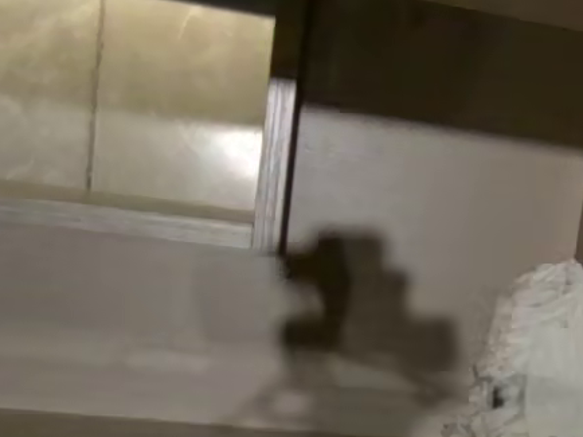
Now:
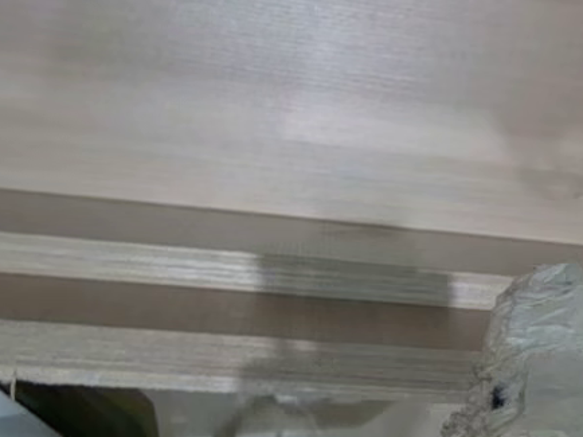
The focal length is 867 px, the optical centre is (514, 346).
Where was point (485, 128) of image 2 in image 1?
[390, 366]
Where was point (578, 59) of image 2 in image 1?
[455, 319]
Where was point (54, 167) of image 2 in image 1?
[88, 399]
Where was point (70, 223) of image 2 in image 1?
out of view
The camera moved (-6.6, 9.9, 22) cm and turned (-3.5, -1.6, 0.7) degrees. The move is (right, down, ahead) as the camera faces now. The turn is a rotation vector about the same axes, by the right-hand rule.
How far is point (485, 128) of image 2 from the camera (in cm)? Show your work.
Match in image 1: (390, 366)
Lens distortion: small
Corrected for the turn = (390, 366) rotated by (3.5, 1.6, -0.7) degrees = (415, 314)
Disparity in y = 314 − 128 = 186 px
Pixels from centre = 314 − 346 = -32 px
Depth = (focal length × move down − pixels from centre × move ahead) ÷ disparity = (867 × 9.9 − (-32) × 22) ÷ 186 = (8583.3 − (-704)) ÷ 186 = 9287.3 ÷ 186 = 49.9 cm
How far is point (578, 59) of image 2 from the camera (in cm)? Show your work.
Match in image 1: (455, 319)
Lens distortion: small
Corrected for the turn = (455, 319) rotated by (3.5, 1.6, -0.7) degrees = (478, 266)
Disparity in y = 266 − 59 = 207 px
Pixels from centre = 266 − 346 = -80 px
Depth = (focal length × move down − pixels from centre × move ahead) ÷ disparity = (867 × 9.9 − (-80) × 22) ÷ 207 = (8583.3 − (-1760)) ÷ 207 = 10343.3 ÷ 207 = 50.0 cm
